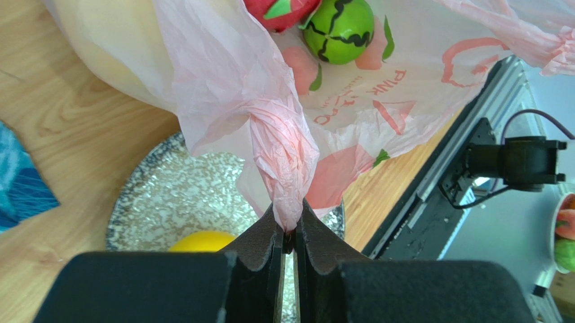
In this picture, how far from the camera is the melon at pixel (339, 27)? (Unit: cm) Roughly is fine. 32 cm.
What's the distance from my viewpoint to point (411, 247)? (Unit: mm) 494 mm.
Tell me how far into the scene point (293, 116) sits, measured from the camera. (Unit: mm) 121 mm.
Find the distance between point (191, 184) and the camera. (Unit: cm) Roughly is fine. 30 cm.
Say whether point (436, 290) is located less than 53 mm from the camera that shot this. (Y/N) Y.
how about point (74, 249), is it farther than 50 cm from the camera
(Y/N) N.
